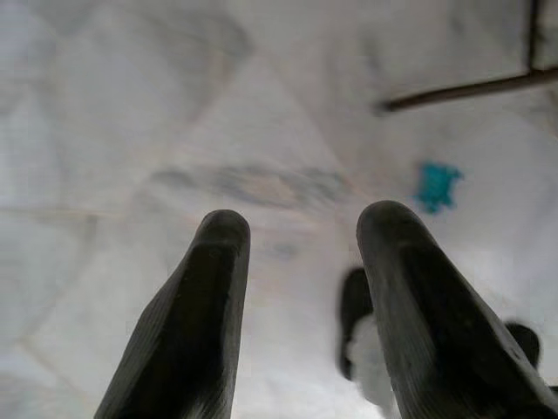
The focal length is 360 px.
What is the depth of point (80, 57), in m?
0.862
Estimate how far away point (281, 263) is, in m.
0.654
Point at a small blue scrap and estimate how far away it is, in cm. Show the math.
Position in the image: (438, 178)
Edge pixels: (433, 214), (443, 164)
Size in the image = √((443 − 433)² + (214 − 164)²) = 51 px
Physical size ≈ 9.5 cm
Depth = focal length × physical size ÷ size in the image = 360 × 9.5 ÷ 51 = 67.1 cm
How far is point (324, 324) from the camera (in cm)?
64.6
